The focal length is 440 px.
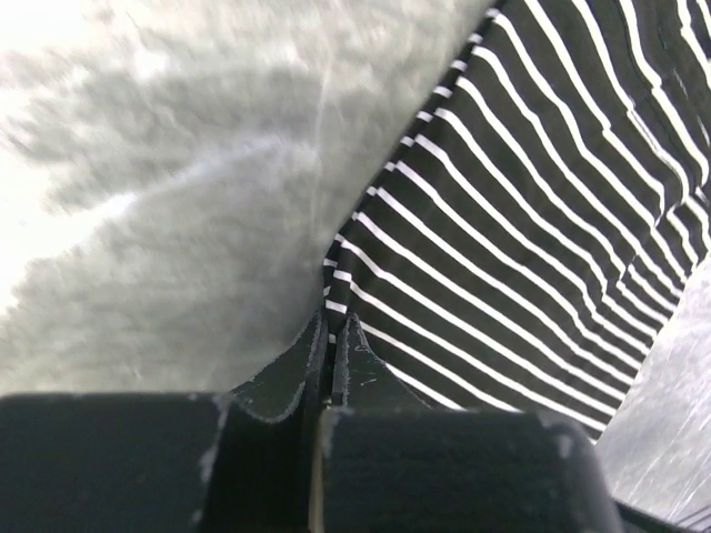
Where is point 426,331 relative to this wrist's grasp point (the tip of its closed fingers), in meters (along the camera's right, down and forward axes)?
(0.034, 0.007, 0.022)

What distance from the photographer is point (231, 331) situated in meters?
0.14

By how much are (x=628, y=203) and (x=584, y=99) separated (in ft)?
0.20

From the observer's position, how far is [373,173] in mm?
143

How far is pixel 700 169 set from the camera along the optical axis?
0.21 meters

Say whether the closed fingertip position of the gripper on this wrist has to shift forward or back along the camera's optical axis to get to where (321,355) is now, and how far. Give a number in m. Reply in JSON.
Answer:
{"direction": "back", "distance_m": 0.046}

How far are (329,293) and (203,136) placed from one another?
0.209 ft

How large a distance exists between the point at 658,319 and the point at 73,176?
0.29 m

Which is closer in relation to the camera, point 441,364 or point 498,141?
point 498,141

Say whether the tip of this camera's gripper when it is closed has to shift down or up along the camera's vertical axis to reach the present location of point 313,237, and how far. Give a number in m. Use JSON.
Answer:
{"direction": "up", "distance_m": 0.028}

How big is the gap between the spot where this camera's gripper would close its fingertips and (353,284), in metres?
0.01

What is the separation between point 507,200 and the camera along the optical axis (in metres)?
0.17

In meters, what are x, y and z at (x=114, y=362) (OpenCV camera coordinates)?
(-0.069, 0.027, 0.124)

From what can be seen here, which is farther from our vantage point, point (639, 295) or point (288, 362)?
point (639, 295)

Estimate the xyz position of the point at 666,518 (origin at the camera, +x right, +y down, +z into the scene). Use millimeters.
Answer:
(330, 263, 456)

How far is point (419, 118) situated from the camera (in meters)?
0.14

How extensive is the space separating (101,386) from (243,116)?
0.09 metres

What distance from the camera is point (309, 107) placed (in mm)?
125

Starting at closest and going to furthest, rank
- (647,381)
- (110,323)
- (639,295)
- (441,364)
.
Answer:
(110,323) < (441,364) < (639,295) < (647,381)

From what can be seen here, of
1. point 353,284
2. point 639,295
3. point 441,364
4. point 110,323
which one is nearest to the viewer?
point 110,323

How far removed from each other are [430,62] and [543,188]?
0.07 metres

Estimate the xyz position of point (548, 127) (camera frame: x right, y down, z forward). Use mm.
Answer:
(73, -54, 163)

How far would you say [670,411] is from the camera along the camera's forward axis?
35.2cm

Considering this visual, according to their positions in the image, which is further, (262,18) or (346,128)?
(346,128)

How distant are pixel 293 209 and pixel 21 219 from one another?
6.8 cm

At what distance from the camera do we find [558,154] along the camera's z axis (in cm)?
17.1

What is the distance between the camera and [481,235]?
6.58 inches
